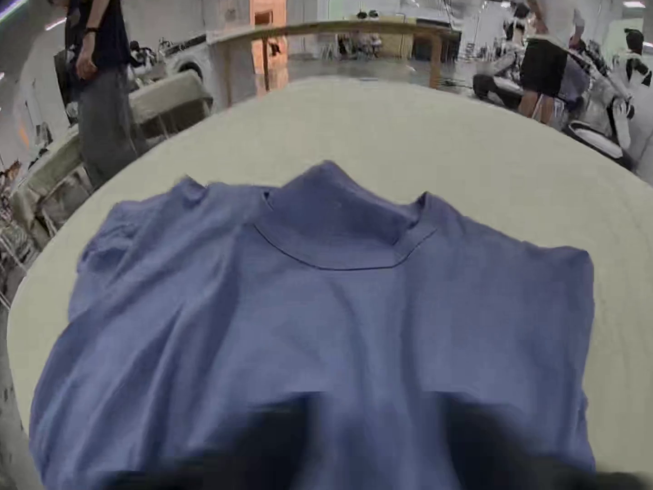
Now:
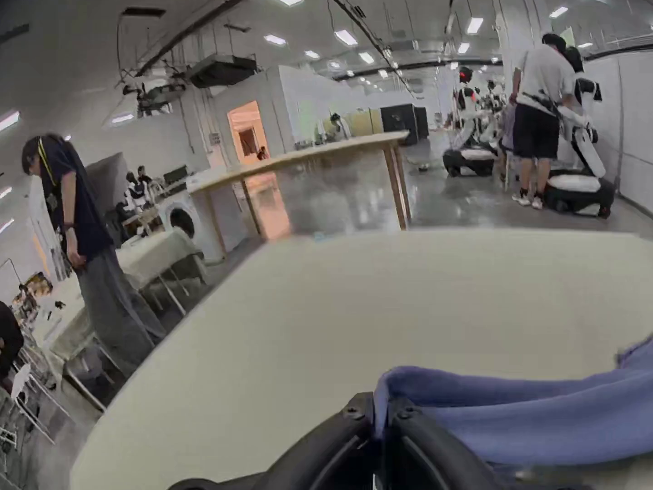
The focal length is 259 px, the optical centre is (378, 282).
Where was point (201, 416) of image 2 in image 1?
[228, 169]
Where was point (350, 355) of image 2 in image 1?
[433, 138]
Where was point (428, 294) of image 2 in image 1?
[496, 129]
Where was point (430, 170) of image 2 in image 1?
[455, 86]
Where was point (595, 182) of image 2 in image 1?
[618, 150]
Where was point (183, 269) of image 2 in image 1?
[184, 120]
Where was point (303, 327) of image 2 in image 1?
[368, 116]
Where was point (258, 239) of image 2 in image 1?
hidden
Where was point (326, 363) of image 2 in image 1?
[407, 137]
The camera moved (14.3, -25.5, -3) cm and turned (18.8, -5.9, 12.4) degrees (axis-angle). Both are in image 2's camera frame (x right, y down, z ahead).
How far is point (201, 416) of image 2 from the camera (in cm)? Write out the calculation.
Same point in image 1: (228, 169)
Lens distortion: too large to triangulate
Depth ≈ 36.5 cm
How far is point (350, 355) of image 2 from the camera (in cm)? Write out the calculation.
Same point in image 1: (433, 138)
Lens distortion: too large to triangulate
Depth ≈ 45.9 cm
